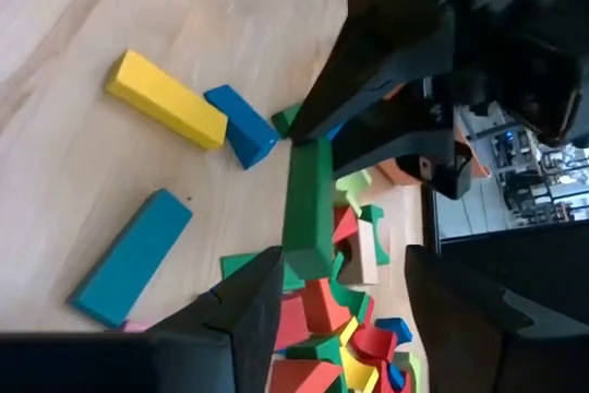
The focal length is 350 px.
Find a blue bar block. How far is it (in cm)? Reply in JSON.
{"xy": [106, 294], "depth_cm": 16.4}
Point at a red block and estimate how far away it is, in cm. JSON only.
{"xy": [293, 332], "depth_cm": 22.7}
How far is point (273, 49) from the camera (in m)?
0.35
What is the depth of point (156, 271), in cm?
20.0
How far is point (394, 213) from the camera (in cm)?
49.1
